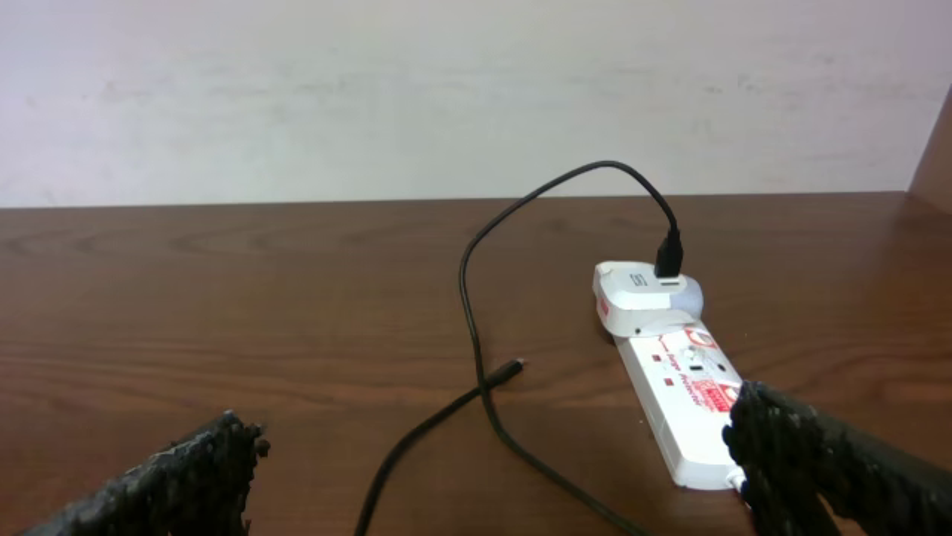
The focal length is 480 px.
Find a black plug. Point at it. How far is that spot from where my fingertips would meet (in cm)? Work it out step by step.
Where the fingertips would meet: pixel (470, 443), depth ≈ 9.5 cm
Black plug: pixel (670, 259), depth ≈ 33.9 cm
Ahead = object depth − fingertip depth = 33.9 − 9.5 = 24.4 cm
Right of the fingertips ≈ 14.0 cm
Down from the fingertips ≈ -3.9 cm
Straight-line distance = √(ahead² + right² + down²) = √(24.4² + 14.0² + (-3.9)²) = 28.4 cm
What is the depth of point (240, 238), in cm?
52.8
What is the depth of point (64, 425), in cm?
31.2
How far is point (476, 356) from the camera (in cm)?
35.5
